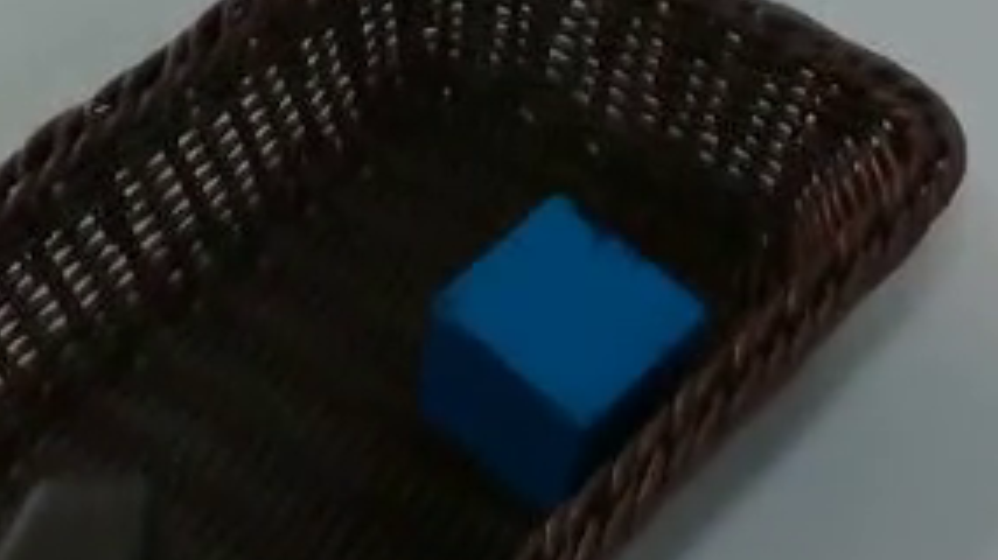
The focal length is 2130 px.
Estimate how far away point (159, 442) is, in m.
0.57
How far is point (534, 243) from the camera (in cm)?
54.1
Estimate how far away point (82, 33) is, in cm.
70.3
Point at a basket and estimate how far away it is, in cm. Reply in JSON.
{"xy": [183, 288], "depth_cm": 60.3}
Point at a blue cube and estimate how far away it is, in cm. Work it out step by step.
Position in the image: (565, 330)
Edges: (465, 450), (625, 246)
Size in pixels = √((625 - 465)² + (450 - 246)²) = 259 px
Real size ≈ 6.8 cm
Distance = focal length × real size / size in pixels = 2130 × 6.8 / 259 = 55.9 cm
